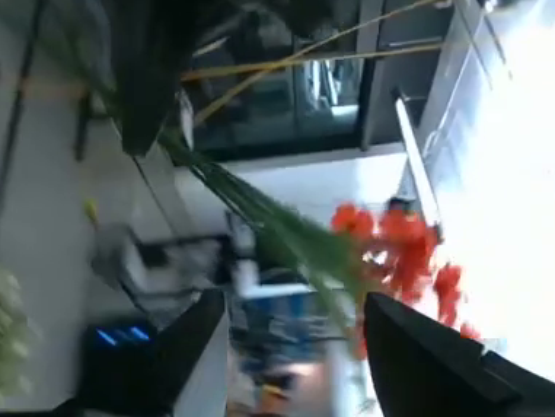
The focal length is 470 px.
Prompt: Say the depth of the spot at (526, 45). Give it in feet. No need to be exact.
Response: 11

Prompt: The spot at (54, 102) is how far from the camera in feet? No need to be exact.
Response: 10

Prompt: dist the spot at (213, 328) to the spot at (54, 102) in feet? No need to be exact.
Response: 11

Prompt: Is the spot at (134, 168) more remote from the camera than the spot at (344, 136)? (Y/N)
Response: N.

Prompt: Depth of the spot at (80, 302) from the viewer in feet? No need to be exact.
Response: 10

